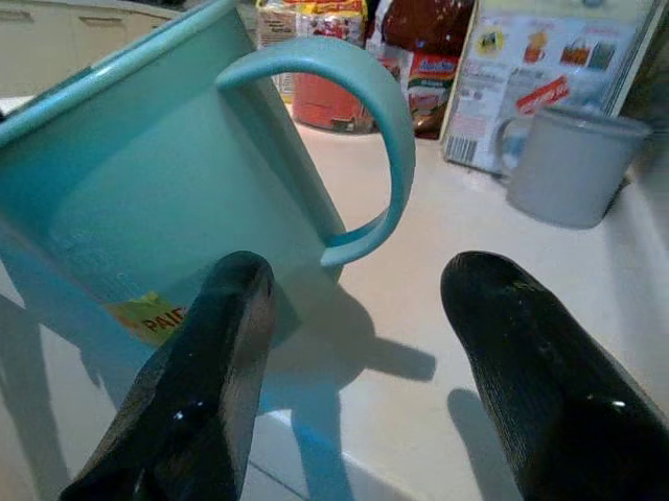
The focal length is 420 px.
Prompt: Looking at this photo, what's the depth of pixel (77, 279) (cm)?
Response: 10.3

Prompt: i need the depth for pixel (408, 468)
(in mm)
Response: 136

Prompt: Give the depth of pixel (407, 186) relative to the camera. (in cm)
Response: 10.8

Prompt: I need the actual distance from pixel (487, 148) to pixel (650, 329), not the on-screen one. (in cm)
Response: 26.5

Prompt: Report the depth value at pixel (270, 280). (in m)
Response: 0.100

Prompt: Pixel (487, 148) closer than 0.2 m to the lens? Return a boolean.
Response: false

